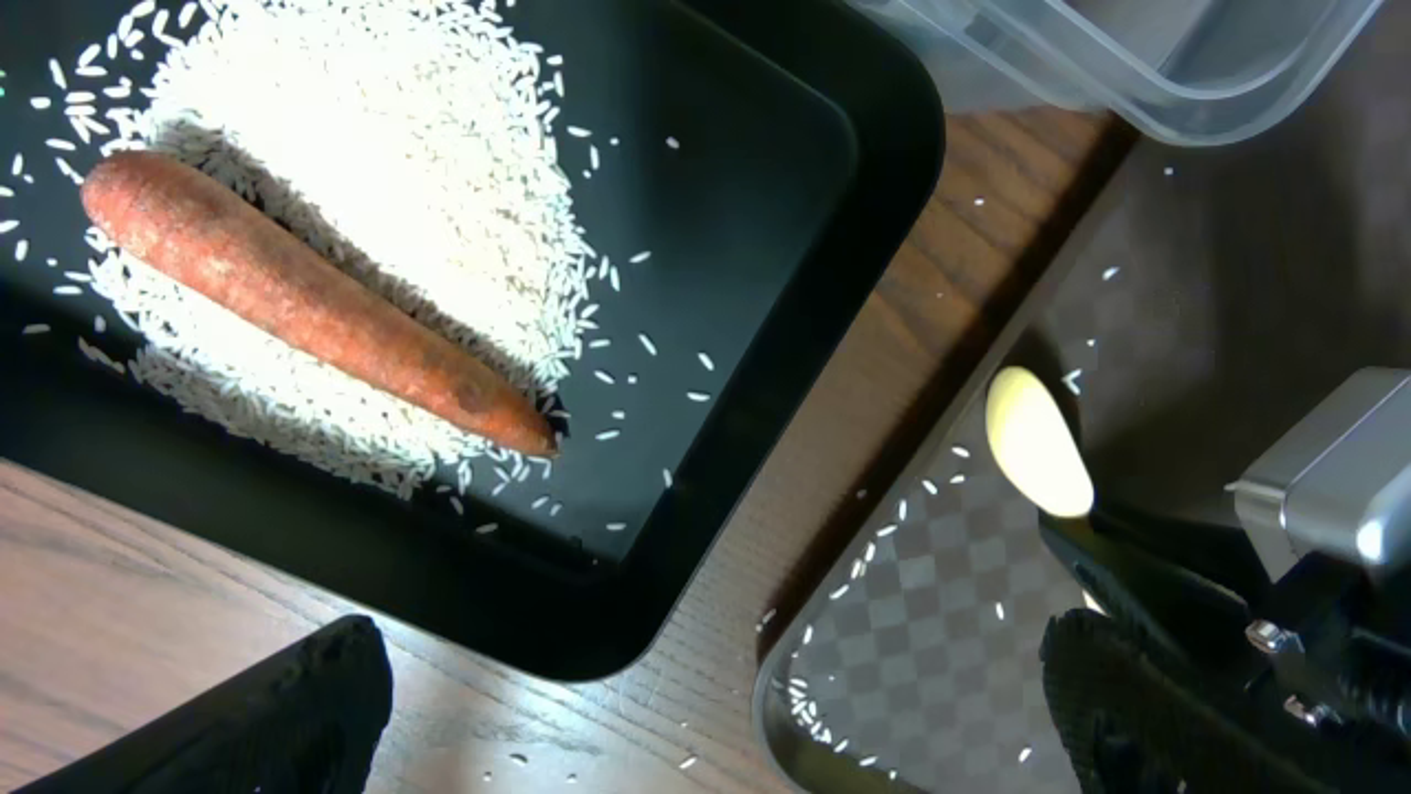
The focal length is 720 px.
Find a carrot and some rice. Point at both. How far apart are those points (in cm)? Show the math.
Carrot: at (168, 212), depth ≈ 16.8 cm
Rice: at (413, 164), depth ≈ 19.3 cm
Offset across the image ≈ 5.2 cm
Depth offset = 19.3 - 16.8 = 2.5 cm
Total distance = √(offset across the image² + depth offset²) = √(5.2² + 2.5²) = 5.8 cm
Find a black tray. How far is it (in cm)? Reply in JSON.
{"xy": [766, 210], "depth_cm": 20.5}
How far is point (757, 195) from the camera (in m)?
0.204
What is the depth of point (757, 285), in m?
0.212
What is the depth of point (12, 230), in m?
0.191
